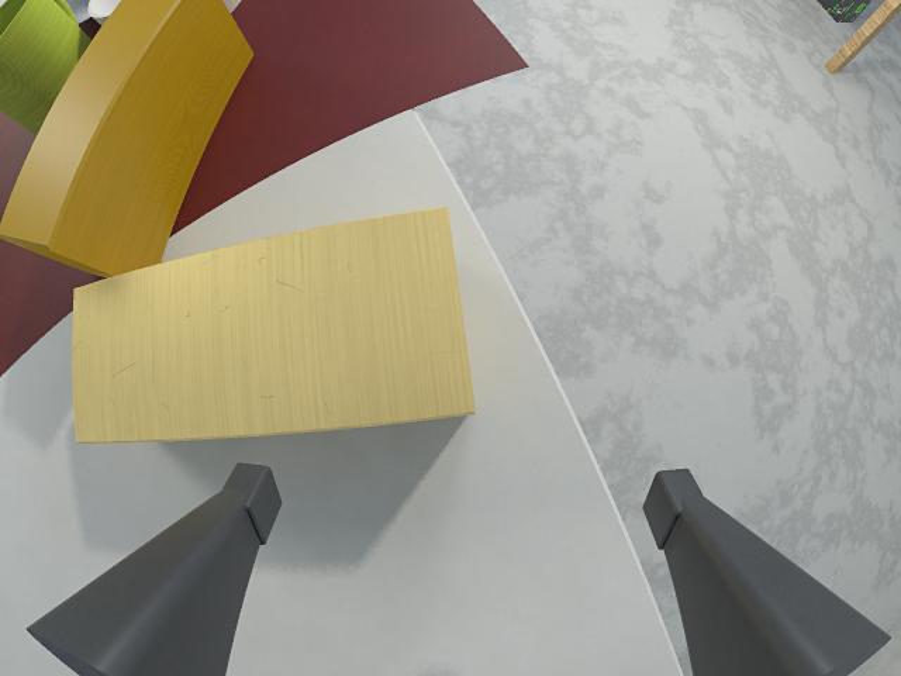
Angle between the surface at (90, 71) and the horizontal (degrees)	0 degrees
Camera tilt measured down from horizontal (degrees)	82 degrees
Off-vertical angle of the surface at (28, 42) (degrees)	0 degrees
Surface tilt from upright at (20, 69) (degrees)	0 degrees
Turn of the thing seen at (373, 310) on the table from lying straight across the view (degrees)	7 degrees
